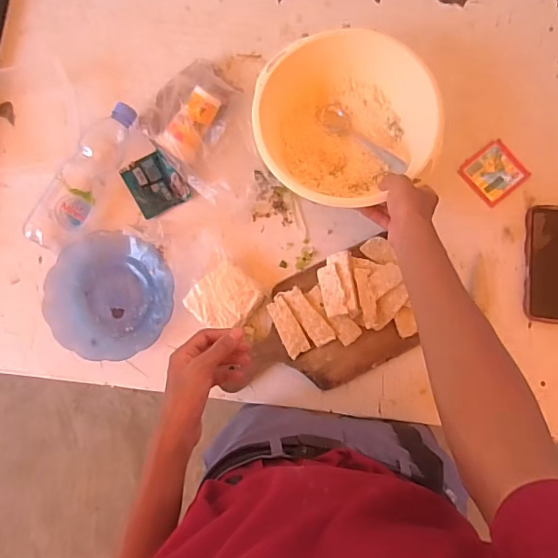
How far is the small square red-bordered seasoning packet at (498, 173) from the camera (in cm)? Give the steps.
Opposite edges: (475, 153), (511, 192)
True span ~ 8.0 cm
Apparent span = sqrt((511 - 475)**2 + (192 - 153)**2) = 53 px
Focal length ~ 470 px
Distance from the camera = focal length * true span / apparent span = 470 * 8.0 / 53 = 70.9 cm
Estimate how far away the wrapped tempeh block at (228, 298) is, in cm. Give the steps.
Opposite edges: (243, 271), (201, 324)
True span ~ 9.6 cm
Apparent span = sqrt((243 - 201)**2 + (324 - 271)**2) = 68 px
Distance from the camera = focal length * true span / apparent span = 470 * 9.6 / 68 = 66.4 cm
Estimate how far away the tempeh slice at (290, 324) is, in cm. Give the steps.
Opposite edges: (274, 297), (303, 353)
True span ~ 8.8 cm
Apparent span = sqrt((303 - 274)**2 + (353 - 297)**2) = 63 px
Distance from the camera = focal length * true span / apparent span = 470 * 8.8 / 63 = 65.7 cm
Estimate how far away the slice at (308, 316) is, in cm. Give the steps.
Opposite edges: (289, 290), (328, 343)
True span ~ 9.3 cm
Apparent span = sqrt((328 - 289)**2 + (343 - 290)**2) = 66 px
Distance from the camera = focal length * true span / apparent span = 470 * 9.3 / 66 = 66.2 cm
